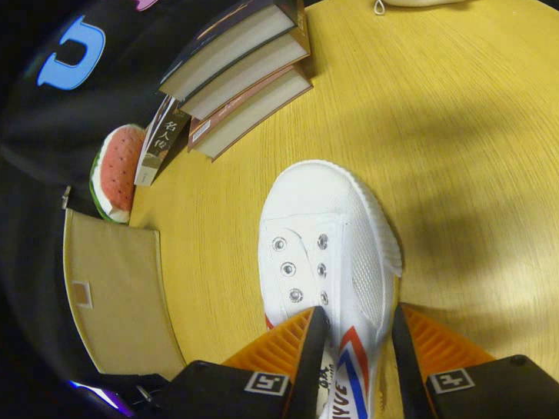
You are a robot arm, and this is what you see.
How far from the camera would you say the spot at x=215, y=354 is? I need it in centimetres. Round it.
around 26 centimetres
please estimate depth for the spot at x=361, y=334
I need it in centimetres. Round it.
around 12 centimetres
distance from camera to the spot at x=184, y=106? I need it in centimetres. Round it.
around 27 centimetres
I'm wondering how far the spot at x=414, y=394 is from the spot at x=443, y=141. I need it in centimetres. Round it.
around 17 centimetres
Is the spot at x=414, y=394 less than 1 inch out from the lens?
no
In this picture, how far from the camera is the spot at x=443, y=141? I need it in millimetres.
around 141 millimetres
